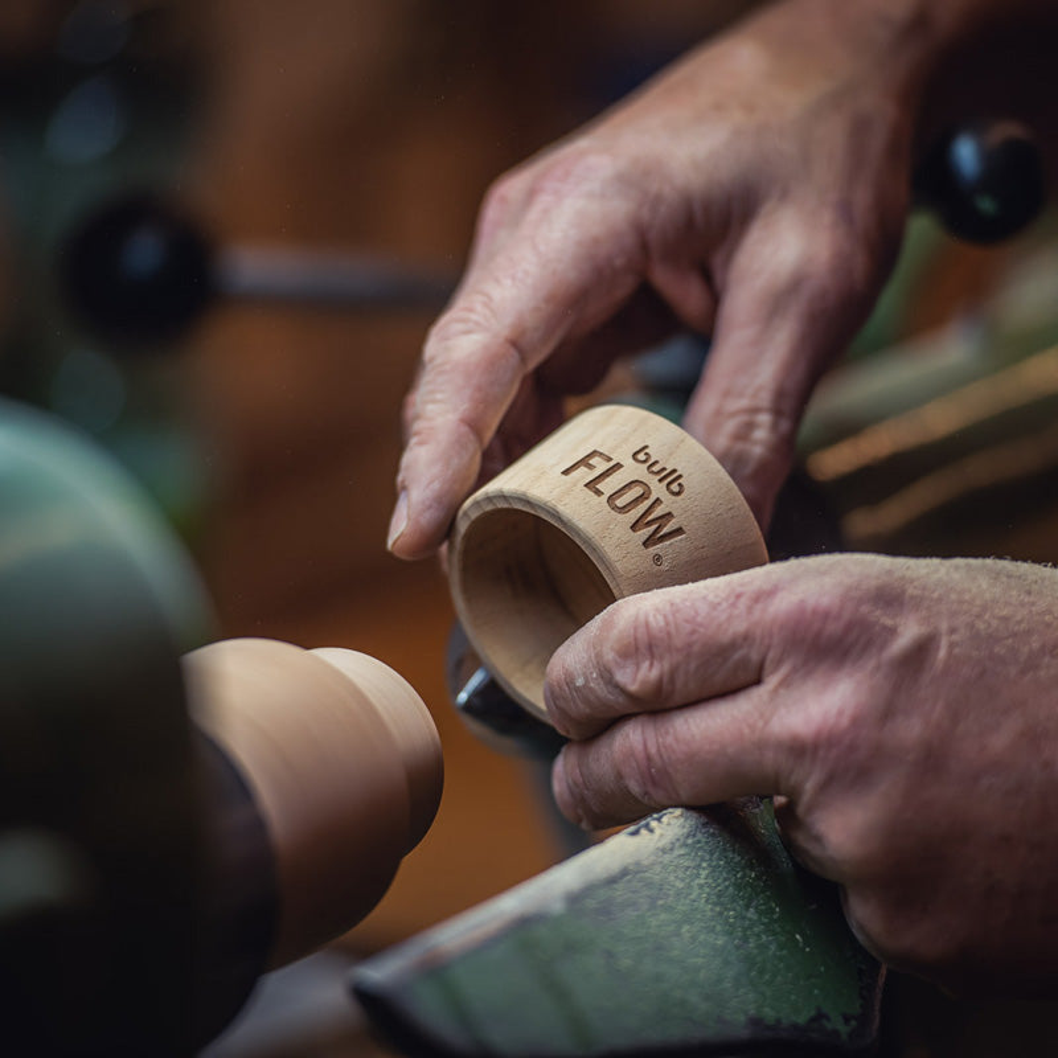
Find the true width of the black knob at <136, 273>. Answer: 4.4 cm, roughly.
Next: overall length of the wooden cup. Answer: Best guess, 6.0 cm.
How far is the wooden cup from me, looking through this camera? Answer: Around 37.9 cm.
